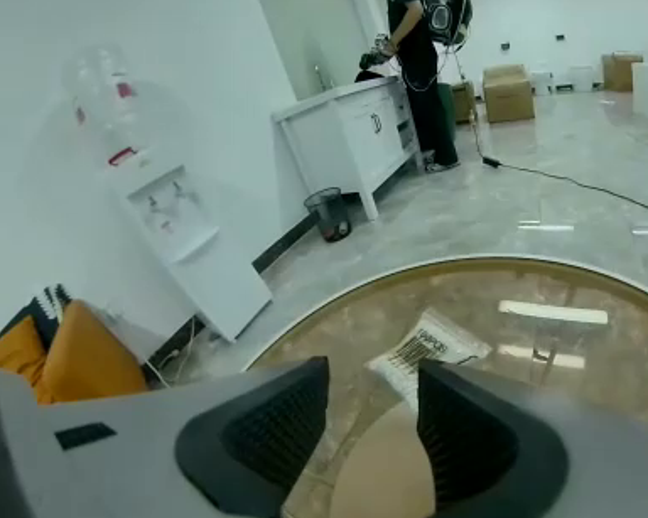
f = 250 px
Input: Which of the two, the point at (x=385, y=78) or the point at (x=329, y=56), is further from the camera?
Output: point at (x=329, y=56)
Input: What's the difference between how far the point at (x=459, y=151) is and how far the point at (x=196, y=144) is from the camera? Report lengths in m. A rough figure will do.
Output: 0.8
Input: Find the depth of the point at (x=584, y=110). Report lengths in m. A rough figure will do.
Output: 1.8
Input: Measure the point at (x=478, y=206) to the point at (x=289, y=312), straight line. Report lengths in m. A rough figure will do.
Output: 1.1
Input: From this vantage point, how far off is the point at (x=478, y=206)? Report lengths in m. A rough figure will do.
Output: 1.2
